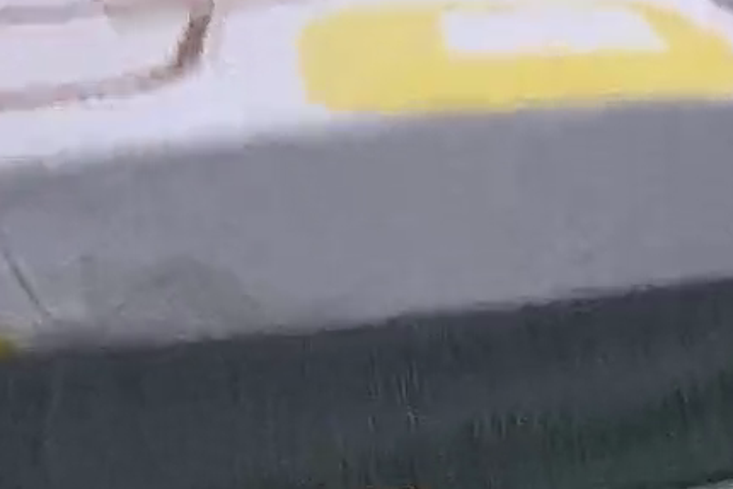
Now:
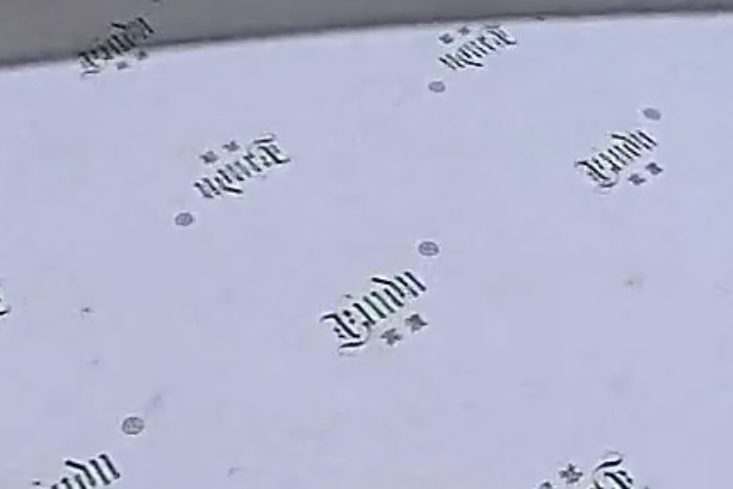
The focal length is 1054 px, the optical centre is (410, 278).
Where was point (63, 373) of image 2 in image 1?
out of view
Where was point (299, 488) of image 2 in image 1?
out of view
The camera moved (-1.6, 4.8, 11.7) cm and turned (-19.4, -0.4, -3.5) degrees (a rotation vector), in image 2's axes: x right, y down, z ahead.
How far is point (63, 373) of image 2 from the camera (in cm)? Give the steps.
Same point in image 1: out of view, so can't triangulate
Estimated depth ≈ 16.2 cm
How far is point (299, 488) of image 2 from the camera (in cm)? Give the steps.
Same point in image 1: out of view, so can't triangulate
Estimated depth ≈ 15.1 cm
